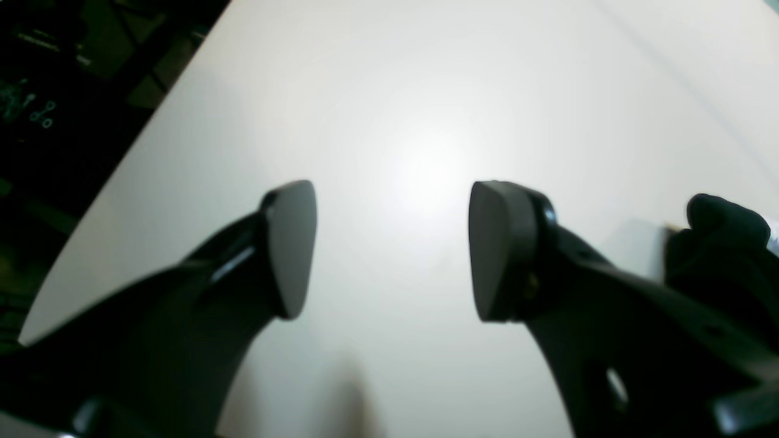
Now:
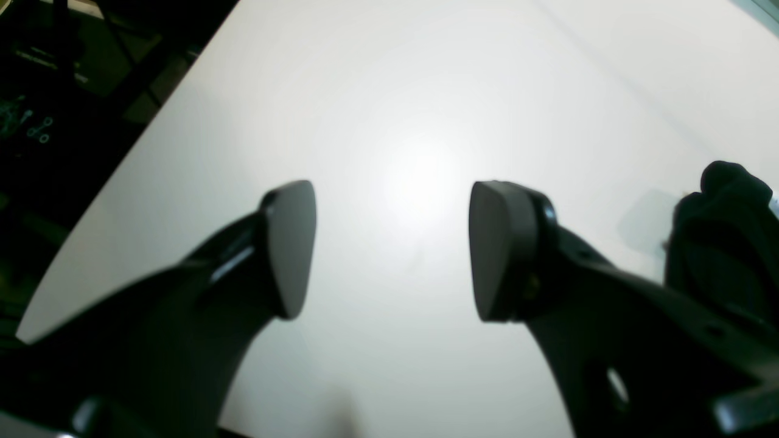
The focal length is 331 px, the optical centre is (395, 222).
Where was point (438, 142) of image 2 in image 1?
[452, 138]
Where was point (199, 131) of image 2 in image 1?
[206, 122]
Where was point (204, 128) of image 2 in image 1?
[211, 119]
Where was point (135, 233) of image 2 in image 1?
[142, 228]
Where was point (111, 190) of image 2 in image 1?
[117, 182]
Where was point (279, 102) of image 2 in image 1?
[288, 93]
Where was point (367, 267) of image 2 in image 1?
[379, 266]
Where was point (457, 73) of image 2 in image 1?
[473, 65]
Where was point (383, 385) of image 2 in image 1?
[393, 387]
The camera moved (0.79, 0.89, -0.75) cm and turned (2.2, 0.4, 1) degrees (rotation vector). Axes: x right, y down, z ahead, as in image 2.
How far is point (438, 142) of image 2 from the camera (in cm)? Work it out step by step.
In image 1: (452, 138)
Lens distortion: small
Corrected for the turn = (452, 138) rotated by (-2.2, -0.4, -1) degrees = (448, 151)
Shift in x = 448 − 438 = 10 px
Pixels from centre = 448 − 395 = 53 px
Depth = (focal length × move right − pixels from centre × move ahead) ÷ shift = (331 × 0.79 − 53 × (-0.75)) ÷ 10 = (261.49 − (-39.75)) ÷ 10 = 301.24 ÷ 10 = 30.1 cm
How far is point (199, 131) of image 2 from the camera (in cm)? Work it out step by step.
In image 1: (206, 122)
Lens distortion: small
Corrected for the turn = (206, 122) rotated by (-2.2, -0.4, -1) degrees = (203, 139)
Shift in y = 139 − 131 = 8 px, too small to triangulate
Depth by eye ≈ 29.9 cm
